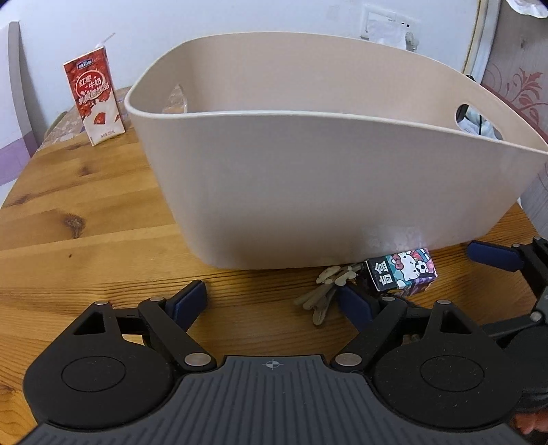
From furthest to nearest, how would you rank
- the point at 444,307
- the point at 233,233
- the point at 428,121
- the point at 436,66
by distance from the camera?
the point at 428,121 > the point at 436,66 > the point at 233,233 > the point at 444,307

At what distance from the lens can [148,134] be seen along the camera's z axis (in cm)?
8.0

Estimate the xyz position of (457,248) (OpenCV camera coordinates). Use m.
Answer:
(0.167, 0.022, 0.187)

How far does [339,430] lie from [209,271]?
0.146 metres

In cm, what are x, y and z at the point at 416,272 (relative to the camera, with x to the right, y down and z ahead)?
(9.4, 3.2, 14.6)

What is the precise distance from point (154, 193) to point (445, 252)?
26.8 centimetres

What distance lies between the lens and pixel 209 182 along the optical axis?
95 mm

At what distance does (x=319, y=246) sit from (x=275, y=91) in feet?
0.633

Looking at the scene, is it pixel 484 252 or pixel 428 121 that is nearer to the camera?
pixel 484 252

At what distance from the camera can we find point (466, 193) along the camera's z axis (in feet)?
0.363

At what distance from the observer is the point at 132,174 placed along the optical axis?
238 millimetres

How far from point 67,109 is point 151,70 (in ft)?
1.774

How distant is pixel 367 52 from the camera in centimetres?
22.1

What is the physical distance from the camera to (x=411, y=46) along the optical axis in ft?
1.525

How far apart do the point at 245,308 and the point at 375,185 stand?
0.354 ft

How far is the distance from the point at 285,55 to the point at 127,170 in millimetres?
207

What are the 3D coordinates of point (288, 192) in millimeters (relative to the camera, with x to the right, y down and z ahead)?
(6, -13, 101)

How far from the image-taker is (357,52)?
221 millimetres

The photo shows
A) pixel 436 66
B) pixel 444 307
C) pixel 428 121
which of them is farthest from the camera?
pixel 428 121

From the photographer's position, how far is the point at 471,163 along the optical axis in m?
0.090

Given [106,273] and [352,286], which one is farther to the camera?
[106,273]

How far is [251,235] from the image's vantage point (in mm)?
126
